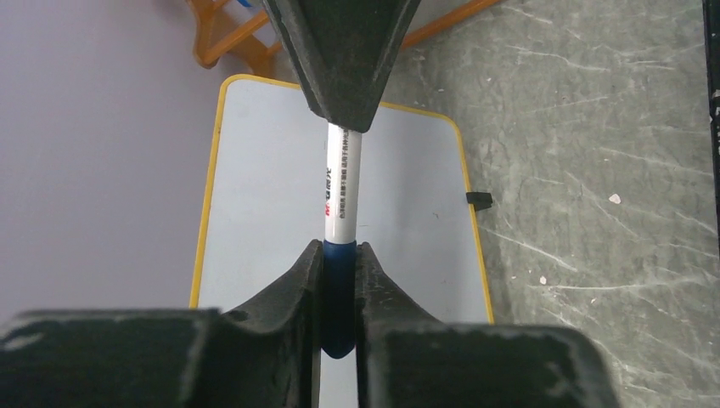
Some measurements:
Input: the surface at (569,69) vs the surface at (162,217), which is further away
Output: The surface at (162,217) is further away.
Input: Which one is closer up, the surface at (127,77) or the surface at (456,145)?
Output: The surface at (456,145).
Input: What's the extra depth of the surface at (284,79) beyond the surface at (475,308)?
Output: The surface at (284,79) is farther by 0.381 metres.
